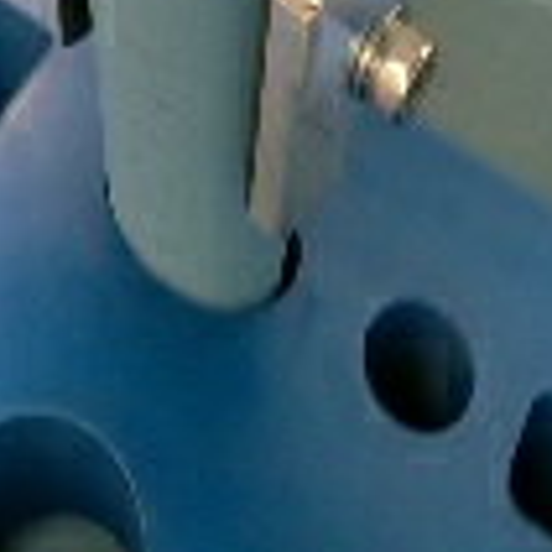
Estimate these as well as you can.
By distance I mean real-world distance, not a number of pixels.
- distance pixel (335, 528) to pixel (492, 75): 150 mm
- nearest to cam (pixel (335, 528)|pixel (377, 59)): pixel (377, 59)
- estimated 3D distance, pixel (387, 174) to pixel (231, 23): 76 mm
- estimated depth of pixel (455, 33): 272 mm
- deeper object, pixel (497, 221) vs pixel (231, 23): pixel (497, 221)
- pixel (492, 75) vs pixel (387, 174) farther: pixel (492, 75)
